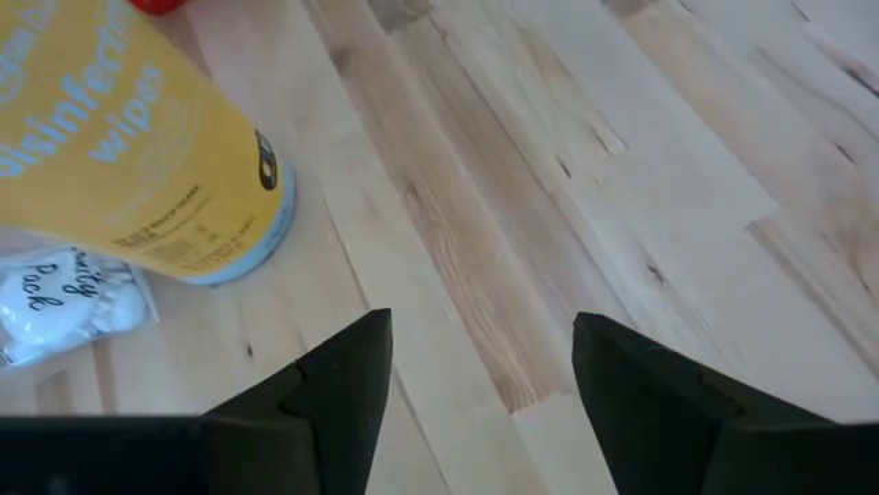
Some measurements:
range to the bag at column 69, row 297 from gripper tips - 28 cm
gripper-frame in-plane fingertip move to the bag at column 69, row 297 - left: 23 cm / down: 6 cm
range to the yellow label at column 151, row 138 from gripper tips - 16 cm
